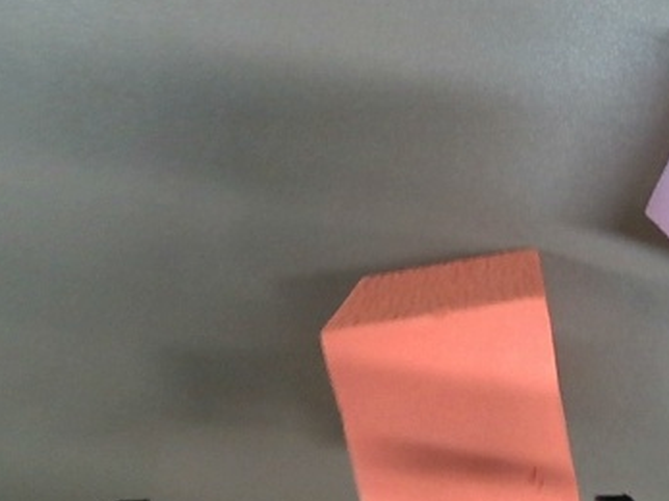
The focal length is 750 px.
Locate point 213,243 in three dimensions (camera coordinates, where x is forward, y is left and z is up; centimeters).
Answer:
(26.0, 4.0, 0.2)

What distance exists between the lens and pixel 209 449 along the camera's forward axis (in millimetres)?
277

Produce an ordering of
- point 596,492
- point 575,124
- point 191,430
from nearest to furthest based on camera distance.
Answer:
1. point 575,124
2. point 596,492
3. point 191,430

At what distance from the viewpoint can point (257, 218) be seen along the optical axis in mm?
254

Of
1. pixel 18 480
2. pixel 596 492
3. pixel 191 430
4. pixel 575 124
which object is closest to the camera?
pixel 575 124

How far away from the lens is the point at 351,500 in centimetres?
26.9

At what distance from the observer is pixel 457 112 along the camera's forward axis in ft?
0.76

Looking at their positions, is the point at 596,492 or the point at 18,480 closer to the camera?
the point at 596,492

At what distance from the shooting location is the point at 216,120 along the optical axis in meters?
0.25

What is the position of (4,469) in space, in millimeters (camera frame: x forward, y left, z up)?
(299, 124, -83)

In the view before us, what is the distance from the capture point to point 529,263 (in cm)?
21.6

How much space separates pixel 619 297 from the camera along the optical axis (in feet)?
0.76

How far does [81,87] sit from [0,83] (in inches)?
1.15

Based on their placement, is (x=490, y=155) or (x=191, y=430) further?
(x=191, y=430)

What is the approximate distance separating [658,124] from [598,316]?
0.06m

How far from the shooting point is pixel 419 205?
0.790 feet

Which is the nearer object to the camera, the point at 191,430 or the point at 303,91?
the point at 303,91

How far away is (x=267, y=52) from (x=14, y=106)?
9.1 cm

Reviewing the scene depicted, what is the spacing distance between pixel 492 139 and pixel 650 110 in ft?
0.16

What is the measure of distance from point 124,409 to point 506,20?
0.624 ft

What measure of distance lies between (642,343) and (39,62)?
0.22m

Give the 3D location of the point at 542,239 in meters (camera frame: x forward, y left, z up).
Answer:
(0.234, -0.067, 0.003)

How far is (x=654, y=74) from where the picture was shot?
8.48 inches
